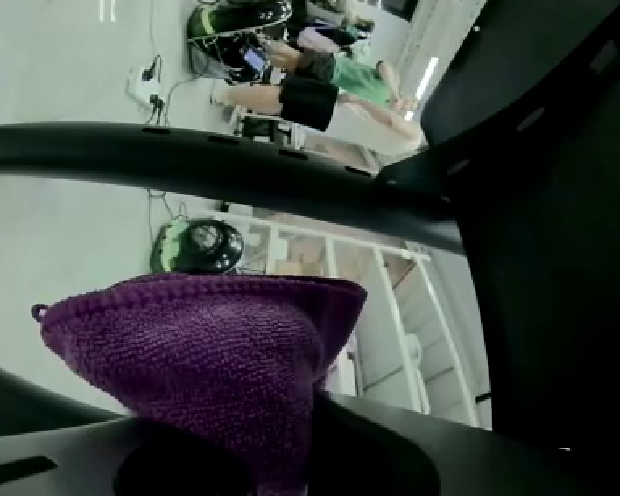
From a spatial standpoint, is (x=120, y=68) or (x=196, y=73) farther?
(x=196, y=73)

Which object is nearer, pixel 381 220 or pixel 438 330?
pixel 381 220

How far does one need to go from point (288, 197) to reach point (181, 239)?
983 mm

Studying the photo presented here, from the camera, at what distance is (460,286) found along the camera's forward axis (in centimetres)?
285.0

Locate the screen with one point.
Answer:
(615, 178)

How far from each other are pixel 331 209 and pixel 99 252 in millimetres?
760

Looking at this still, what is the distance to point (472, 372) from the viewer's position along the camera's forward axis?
2.31 metres

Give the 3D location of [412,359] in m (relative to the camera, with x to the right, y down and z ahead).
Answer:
(0.707, 0.741, 1.514)

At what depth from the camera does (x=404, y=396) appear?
1247 millimetres

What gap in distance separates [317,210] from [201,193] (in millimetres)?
88

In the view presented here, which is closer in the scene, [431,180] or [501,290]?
[501,290]

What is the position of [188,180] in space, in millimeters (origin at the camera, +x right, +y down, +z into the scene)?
(-86, -50, 160)

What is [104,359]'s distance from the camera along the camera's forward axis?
52 millimetres

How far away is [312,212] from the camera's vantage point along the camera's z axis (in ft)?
0.61

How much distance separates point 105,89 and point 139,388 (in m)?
0.78

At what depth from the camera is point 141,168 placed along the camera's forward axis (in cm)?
15.0

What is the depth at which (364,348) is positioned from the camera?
1.89 m

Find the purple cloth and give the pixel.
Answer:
[213,356]

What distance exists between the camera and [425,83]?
3633 millimetres
